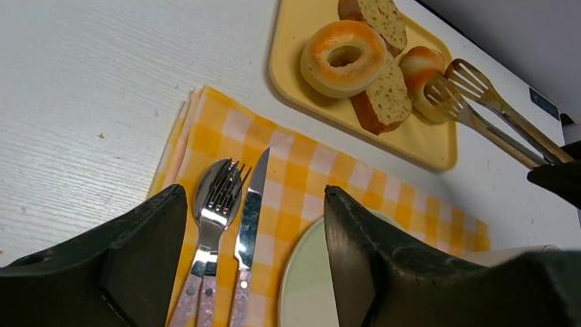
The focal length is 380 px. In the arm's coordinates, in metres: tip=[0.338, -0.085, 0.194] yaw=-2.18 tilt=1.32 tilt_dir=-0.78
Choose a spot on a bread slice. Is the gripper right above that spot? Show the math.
Bread slice: at (368, 4)
Going straight down, the gripper lands at: (139, 245)
Gap right in the image ~ 0.238 m
Gap up in the image ~ 0.317 m
Image right, in the arm's axes = (cos(yaw), sin(yaw)) = (cos(-2.18), sin(-2.18)) = (-0.572, -0.820)
Image up, in the arm's axes = (-sin(yaw), cos(yaw)) = (0.820, -0.572)
Move = gap right * image right + gap up * image up = 0.238 * (-0.572, -0.820) + 0.317 * (0.820, -0.572) = (0.124, -0.376) m
Goal = tip + move = (0.338, -0.085) + (0.124, -0.376) = (0.462, -0.461) m
Distance to move = sqrt(0.124**2 + (-0.376)**2) = 0.396 m
Lined up (within 0.02 m)? 0.396 >= 0.02, so no
